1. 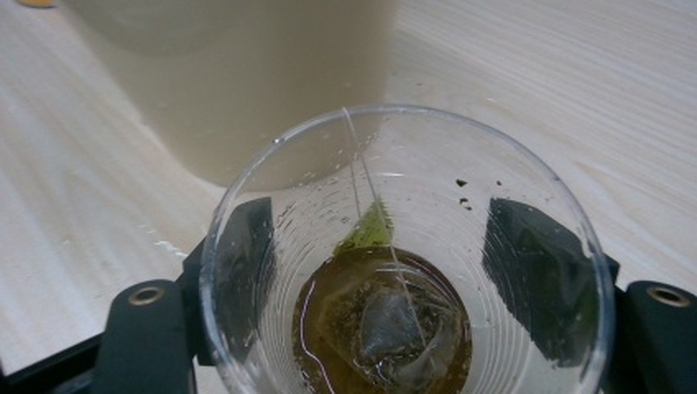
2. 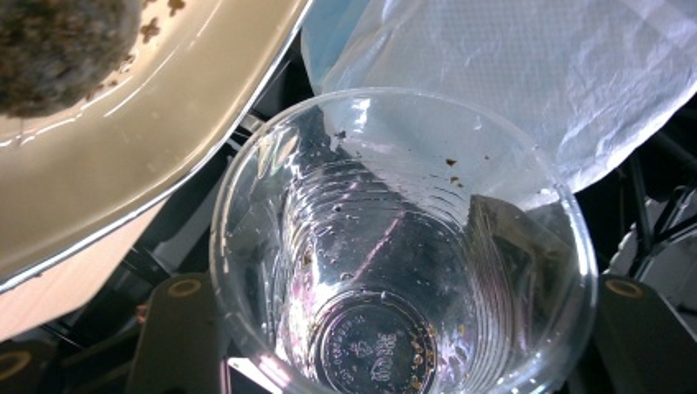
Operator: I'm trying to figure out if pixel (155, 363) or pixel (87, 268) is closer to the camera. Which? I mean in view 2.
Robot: pixel (155, 363)
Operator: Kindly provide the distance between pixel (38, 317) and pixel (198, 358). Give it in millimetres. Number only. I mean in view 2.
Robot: 426
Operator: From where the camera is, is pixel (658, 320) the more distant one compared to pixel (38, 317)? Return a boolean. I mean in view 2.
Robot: False
